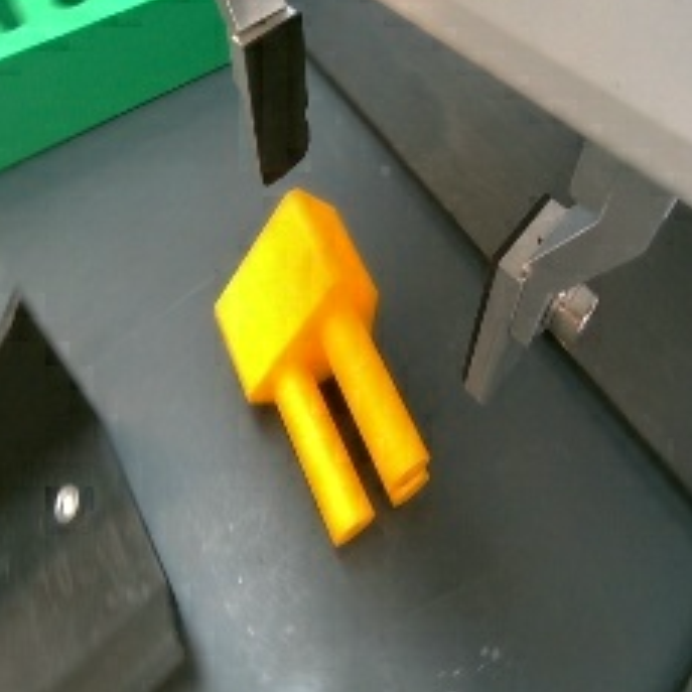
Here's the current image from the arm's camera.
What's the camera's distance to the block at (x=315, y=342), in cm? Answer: 20.0 centimetres
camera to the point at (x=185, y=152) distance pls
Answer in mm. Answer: 309 millimetres
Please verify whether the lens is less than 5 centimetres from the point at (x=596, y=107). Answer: nope
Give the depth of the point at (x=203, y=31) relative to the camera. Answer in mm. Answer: 324 millimetres
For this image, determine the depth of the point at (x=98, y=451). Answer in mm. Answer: 215 millimetres
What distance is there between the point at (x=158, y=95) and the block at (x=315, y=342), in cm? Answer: 21.9 centimetres
